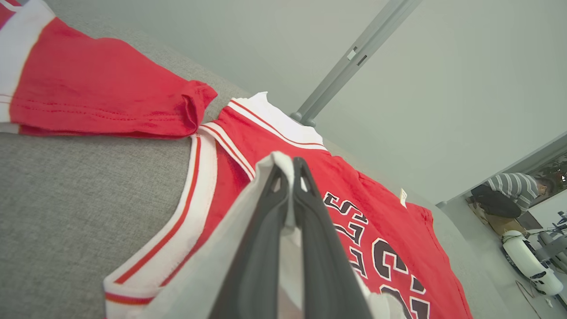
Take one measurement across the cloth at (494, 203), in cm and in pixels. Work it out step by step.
Physical size ≈ 24.9 cm
Endpoints: (489, 214), (500, 193)
Size in the image = √((500 - 489)² + (214 - 193)²) = 24 px
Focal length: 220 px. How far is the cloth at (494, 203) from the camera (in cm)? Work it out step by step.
Depth = focal length × physical size / size in the image = 220 × 24.9 / 24 = 228.2 cm
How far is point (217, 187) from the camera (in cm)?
17.5
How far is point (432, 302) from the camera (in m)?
0.223
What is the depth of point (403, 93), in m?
0.631
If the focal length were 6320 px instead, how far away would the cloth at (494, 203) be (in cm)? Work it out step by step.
Depth = focal length × physical size / size in the image = 6320 × 24.9 / 24 = 6557.0 cm
